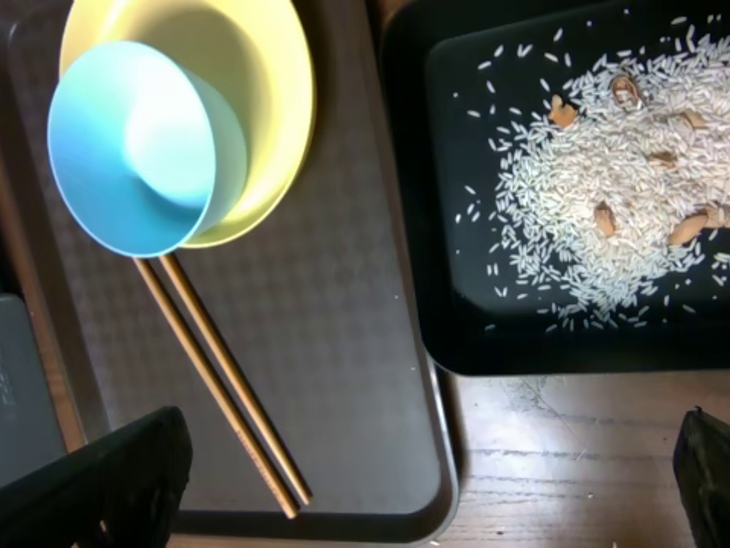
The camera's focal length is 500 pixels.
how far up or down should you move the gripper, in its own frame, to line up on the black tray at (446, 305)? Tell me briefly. You'd move 3 inches down.
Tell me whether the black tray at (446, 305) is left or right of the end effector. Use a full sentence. The black tray at (446, 305) is positioned to the gripper's right.
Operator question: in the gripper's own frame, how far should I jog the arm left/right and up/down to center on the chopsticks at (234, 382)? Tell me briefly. Move 5 inches to the left and 6 inches down.
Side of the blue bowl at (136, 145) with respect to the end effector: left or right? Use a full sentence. To center on the blue bowl at (136, 145), the arm must translate left.
